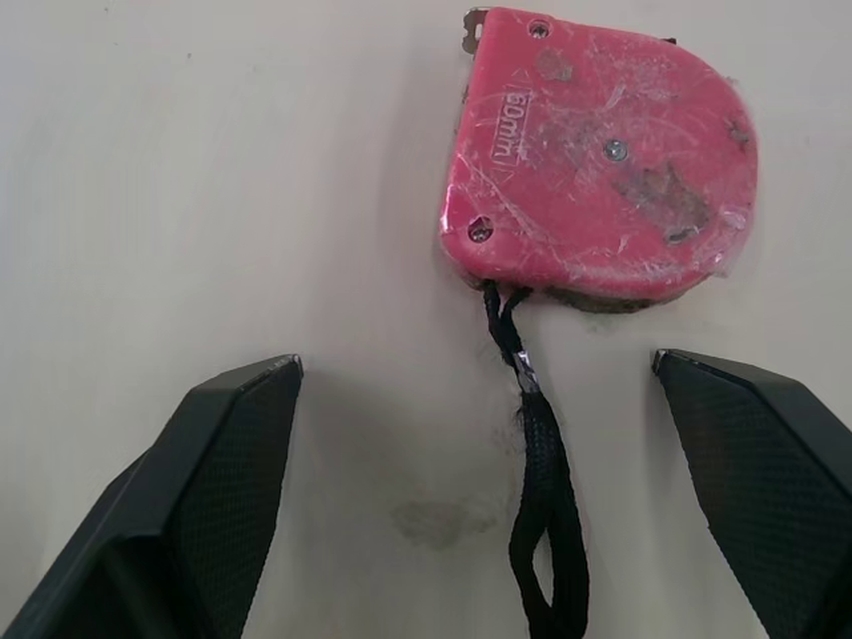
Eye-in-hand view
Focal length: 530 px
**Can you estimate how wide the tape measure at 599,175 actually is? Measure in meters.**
Probably around 0.058m.

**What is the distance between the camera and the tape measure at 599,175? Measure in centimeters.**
It's roughly 9.9cm from the lens.

